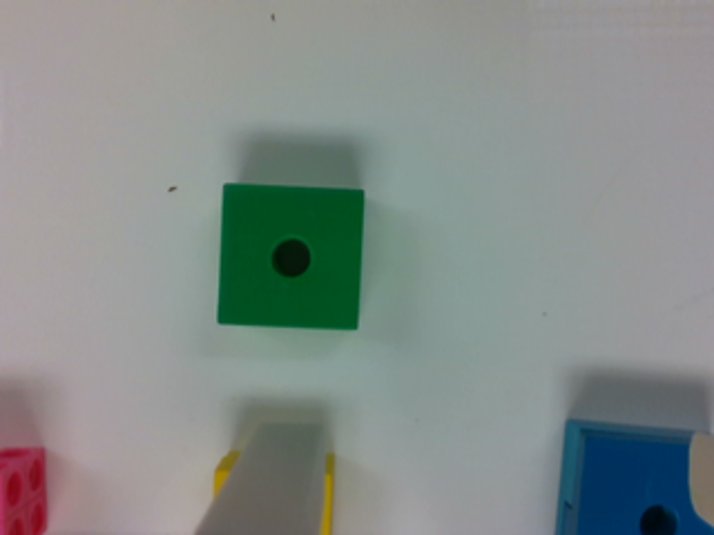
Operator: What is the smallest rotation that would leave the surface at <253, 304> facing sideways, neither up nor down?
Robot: 89 deg.
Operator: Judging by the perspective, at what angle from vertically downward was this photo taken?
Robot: 0 deg.
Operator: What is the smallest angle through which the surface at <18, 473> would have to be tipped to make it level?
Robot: 89 deg.
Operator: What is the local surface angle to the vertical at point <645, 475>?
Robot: 90 deg.
